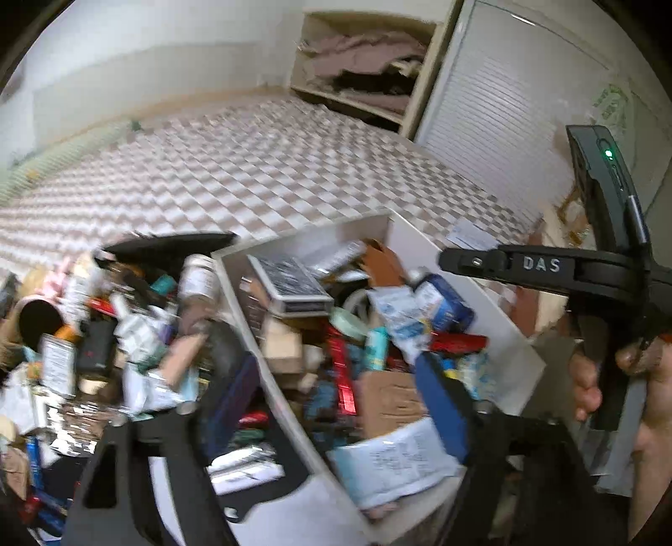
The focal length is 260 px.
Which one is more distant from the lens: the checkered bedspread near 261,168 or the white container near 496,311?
the checkered bedspread
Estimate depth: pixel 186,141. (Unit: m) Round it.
0.66 meters
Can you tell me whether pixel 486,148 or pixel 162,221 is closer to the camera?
pixel 162,221
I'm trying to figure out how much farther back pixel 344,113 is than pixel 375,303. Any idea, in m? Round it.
0.86 meters
